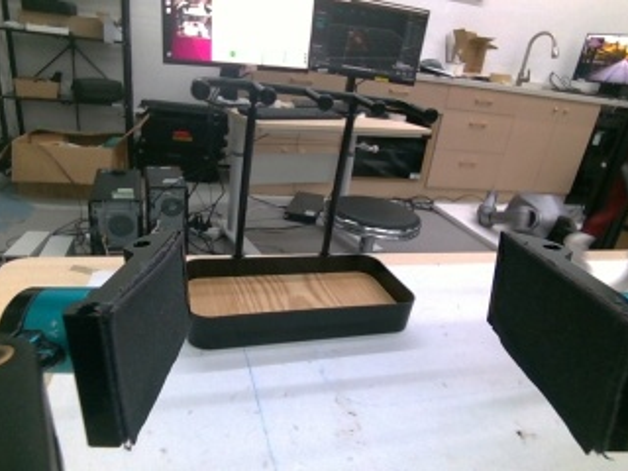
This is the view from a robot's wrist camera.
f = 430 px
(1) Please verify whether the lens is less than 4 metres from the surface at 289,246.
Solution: yep
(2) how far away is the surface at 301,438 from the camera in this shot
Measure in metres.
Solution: Depth: 0.266 metres.
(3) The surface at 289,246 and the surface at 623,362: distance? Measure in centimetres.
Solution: Somewhere around 203.2 centimetres.
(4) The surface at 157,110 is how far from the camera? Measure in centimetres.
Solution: Depth: 261.3 centimetres.
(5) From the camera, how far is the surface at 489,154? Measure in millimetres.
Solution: That's 3069 millimetres.
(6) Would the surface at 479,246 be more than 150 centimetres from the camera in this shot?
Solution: yep
